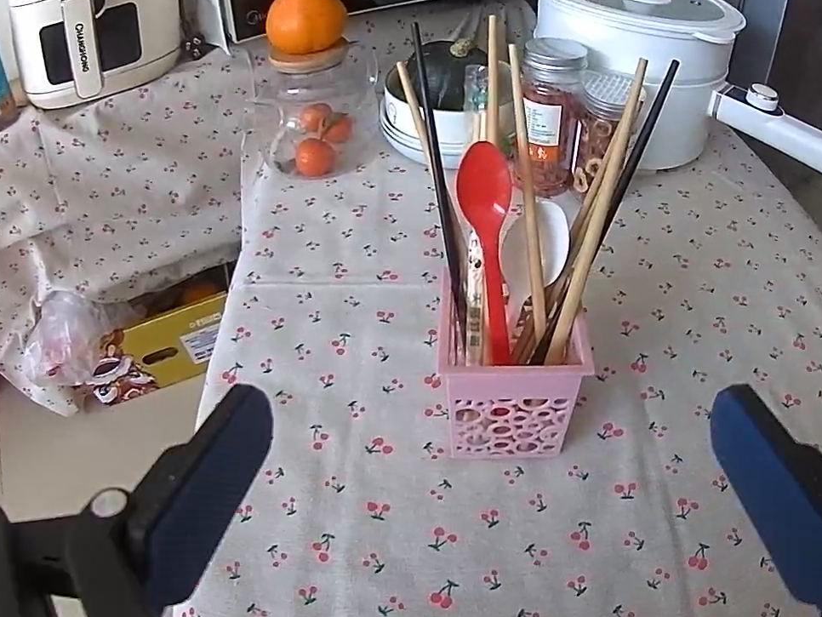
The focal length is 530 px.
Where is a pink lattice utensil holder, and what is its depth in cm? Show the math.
Location: (505, 411)
Edge pixels: (438, 368), (591, 375)
Size in pixels = sqrt((591 - 438)^2 + (375 - 368)^2) = 153 px
Real size: about 7.5 cm
Depth = focal length * real size / size in pixels = 530 * 7.5 / 153 = 26.0 cm
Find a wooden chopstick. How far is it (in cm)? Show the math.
Location: (533, 223)
Edge pixels: (514, 45), (541, 338)
Size in pixels = sqrt((541 - 514)^2 + (338 - 45)^2) = 294 px
Real size: about 15.8 cm
Depth = focal length * real size / size in pixels = 530 * 15.8 / 294 = 28.5 cm
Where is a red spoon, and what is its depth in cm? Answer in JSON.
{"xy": [481, 180], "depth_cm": 24.9}
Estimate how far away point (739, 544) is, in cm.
25.7
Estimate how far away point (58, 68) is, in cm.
42.3
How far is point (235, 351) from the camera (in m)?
0.355
